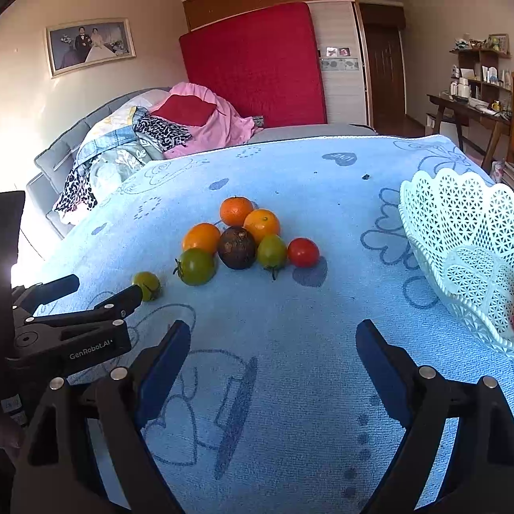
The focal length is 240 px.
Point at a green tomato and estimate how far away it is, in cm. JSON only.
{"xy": [195, 268], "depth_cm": 20.6}
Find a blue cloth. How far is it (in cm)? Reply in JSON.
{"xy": [274, 418], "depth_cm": 12.7}
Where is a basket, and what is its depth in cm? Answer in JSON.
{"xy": [476, 238], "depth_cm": 18.2}
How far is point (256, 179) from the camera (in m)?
0.370
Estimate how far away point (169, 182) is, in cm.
42.9
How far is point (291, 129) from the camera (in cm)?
196.4
